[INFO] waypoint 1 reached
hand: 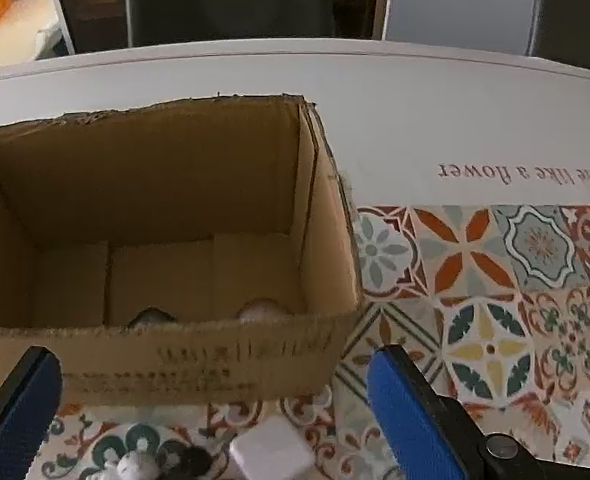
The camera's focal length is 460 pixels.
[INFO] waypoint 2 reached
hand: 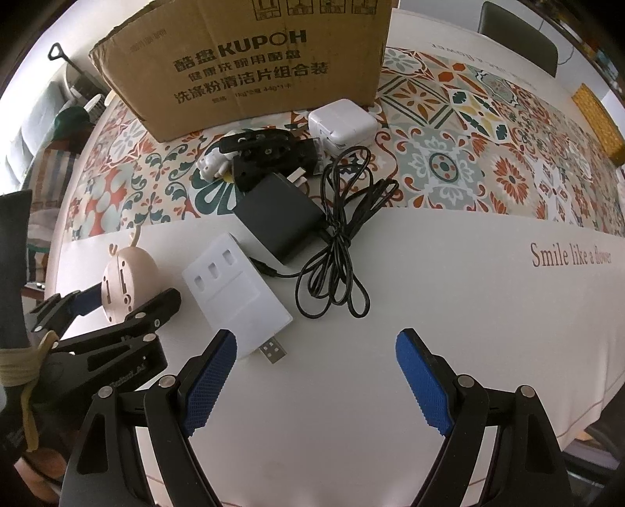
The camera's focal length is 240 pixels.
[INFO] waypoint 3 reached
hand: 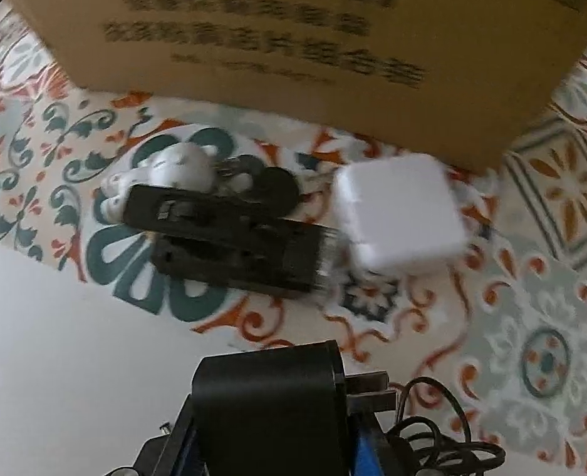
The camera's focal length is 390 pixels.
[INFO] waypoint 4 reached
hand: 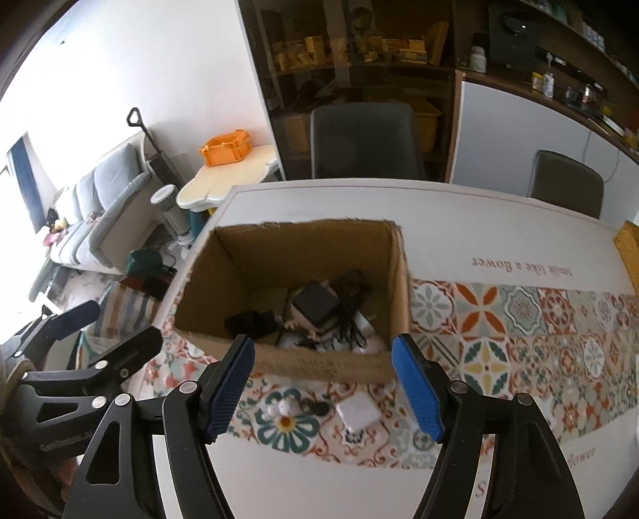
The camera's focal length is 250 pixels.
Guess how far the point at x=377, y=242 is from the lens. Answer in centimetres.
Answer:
27.9 centimetres
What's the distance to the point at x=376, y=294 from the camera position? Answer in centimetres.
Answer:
36.5 centimetres
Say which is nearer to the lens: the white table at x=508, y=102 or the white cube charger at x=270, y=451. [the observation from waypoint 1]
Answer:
the white cube charger
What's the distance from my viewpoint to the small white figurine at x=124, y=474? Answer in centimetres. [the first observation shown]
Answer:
25.5 centimetres
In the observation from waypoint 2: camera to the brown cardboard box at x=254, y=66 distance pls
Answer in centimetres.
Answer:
13.3 centimetres
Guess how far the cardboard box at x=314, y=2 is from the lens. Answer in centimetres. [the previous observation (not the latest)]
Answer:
10.8 centimetres
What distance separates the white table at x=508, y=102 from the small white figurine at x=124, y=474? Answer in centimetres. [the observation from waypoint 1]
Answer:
58.4 centimetres
